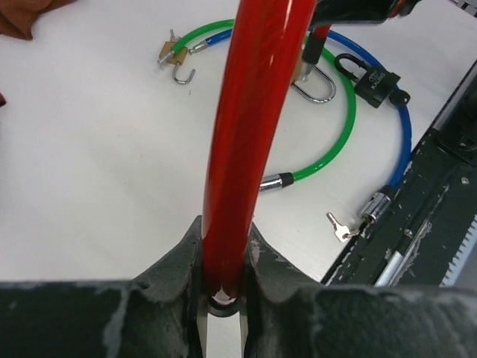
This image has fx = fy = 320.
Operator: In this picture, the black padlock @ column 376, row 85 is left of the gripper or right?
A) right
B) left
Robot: A)
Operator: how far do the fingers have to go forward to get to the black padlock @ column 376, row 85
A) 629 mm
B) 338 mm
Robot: B)
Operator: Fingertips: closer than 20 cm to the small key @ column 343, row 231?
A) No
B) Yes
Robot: A)
